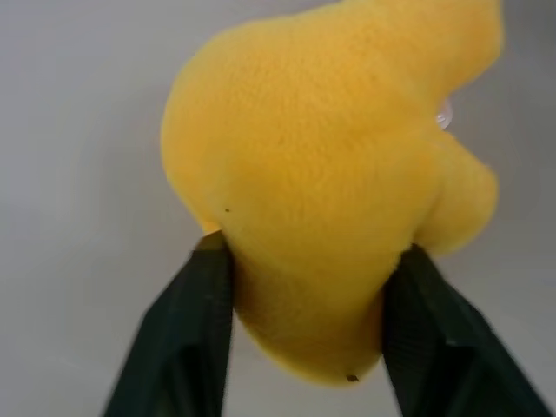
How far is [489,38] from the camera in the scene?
8.5 centimetres

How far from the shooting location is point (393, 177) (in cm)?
6.9

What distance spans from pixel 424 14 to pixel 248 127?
46 millimetres

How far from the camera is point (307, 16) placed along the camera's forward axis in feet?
0.267

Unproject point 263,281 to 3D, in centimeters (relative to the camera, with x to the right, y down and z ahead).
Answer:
(-0.3, 1.6, 7.5)

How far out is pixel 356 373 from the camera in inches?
3.30

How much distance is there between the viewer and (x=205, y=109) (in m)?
0.079

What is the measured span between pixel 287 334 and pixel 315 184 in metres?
0.037

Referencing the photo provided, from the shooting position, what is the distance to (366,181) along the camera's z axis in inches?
2.66

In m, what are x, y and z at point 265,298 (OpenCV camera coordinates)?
(-0.003, 0.020, 0.077)

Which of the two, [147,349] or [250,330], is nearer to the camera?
[147,349]

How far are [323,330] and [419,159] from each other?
0.141 ft

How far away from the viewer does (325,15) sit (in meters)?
0.079

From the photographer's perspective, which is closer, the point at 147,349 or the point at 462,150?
the point at 147,349

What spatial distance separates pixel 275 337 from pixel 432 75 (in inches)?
2.78

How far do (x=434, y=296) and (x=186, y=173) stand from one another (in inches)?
2.43

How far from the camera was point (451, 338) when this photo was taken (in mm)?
63

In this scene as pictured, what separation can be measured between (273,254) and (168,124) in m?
0.045

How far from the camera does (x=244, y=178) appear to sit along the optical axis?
2.80 inches

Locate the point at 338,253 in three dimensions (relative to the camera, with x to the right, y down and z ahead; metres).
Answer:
(0.012, 0.009, 0.068)
